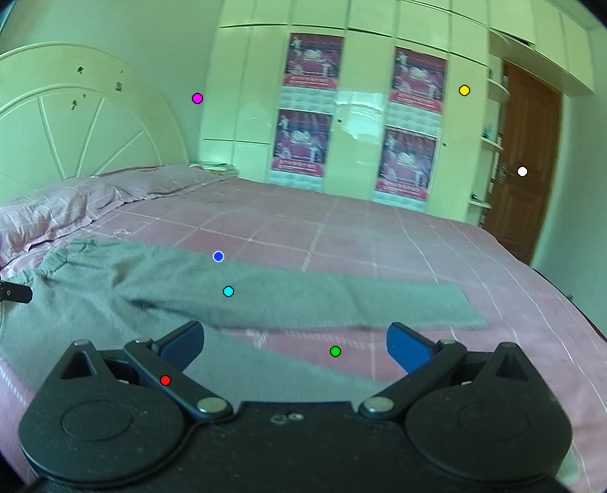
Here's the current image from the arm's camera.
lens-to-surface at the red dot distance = 6.6 cm
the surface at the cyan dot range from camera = 47.7 cm
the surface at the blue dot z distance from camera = 60.7 cm
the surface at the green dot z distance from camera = 36.6 cm
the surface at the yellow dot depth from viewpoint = 149.6 cm
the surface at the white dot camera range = 191.8 cm
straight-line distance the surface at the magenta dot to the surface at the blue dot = 174.9 cm
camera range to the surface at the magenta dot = 176.3 cm
